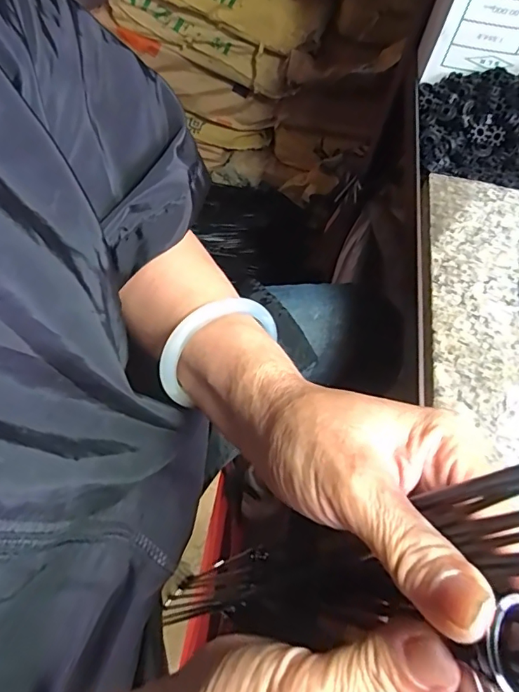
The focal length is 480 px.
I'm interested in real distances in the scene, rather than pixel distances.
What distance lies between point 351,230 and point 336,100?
1.479 feet

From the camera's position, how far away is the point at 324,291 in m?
0.53

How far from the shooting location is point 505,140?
0.44m

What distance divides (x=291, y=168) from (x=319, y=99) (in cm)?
24.9

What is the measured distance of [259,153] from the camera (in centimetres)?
130.7

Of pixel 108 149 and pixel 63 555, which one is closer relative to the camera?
pixel 108 149

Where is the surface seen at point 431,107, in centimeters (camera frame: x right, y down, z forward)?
(17.8, -24.8, 45.8)

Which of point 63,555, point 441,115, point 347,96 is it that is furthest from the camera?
point 347,96

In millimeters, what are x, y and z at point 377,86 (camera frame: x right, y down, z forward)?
(280, -611, 1030)

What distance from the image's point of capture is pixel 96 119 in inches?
9.71

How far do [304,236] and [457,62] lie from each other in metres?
0.81

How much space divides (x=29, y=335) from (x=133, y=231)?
0.368 ft

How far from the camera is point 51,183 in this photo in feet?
0.65

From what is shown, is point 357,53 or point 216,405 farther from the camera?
point 357,53

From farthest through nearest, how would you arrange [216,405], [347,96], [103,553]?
[347,96]
[103,553]
[216,405]

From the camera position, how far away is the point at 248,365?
0.23 metres

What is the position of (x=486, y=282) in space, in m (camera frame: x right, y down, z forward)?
(0.176, -0.054, 0.372)

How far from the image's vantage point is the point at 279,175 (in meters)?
1.31

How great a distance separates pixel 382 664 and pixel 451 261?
0.943 ft

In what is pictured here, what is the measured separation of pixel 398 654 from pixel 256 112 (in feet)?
4.08

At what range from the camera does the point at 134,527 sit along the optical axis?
0.35 m

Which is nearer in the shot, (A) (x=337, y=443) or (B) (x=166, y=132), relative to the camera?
(A) (x=337, y=443)

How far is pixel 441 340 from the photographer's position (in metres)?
0.35
